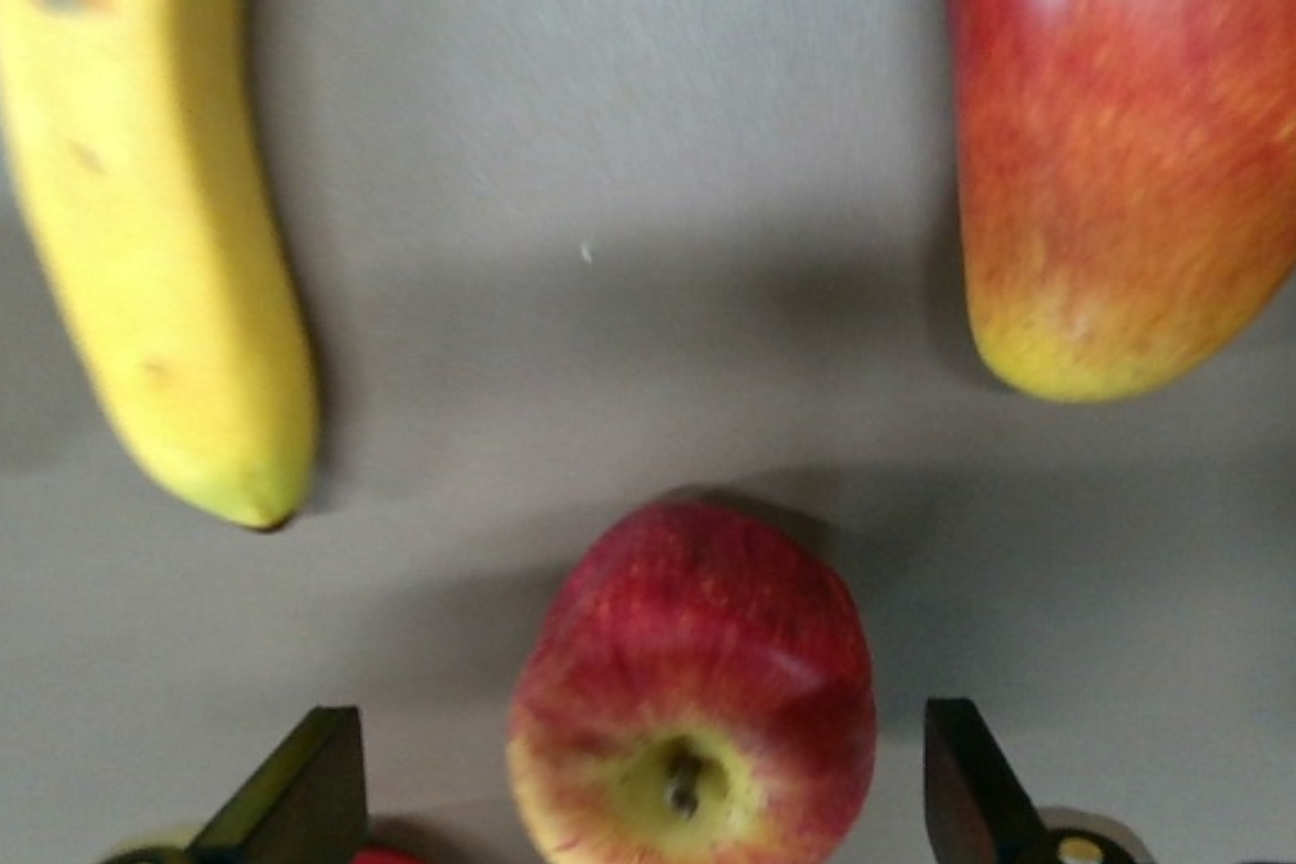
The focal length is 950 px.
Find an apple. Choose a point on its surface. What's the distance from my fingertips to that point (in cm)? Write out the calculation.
Where the fingertips would meet: pixel (649, 723), depth: about 16.4 cm
Apple: pixel (690, 740), depth: about 16.4 cm
Forward = object depth - fingertip depth = 16.4 - 16.4 = 0.0 cm
Right of the fingertips: about 0.7 cm
Down from the fingertips: about 0.3 cm
Total distance = sqrt(forward^2 + right^2 + down^2) = sqrt(0.0^2 + 0.7^2 + 0.3^2) = 0.8 cm
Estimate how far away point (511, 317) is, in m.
0.205
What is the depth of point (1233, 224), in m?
0.137
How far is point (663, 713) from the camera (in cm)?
16.0
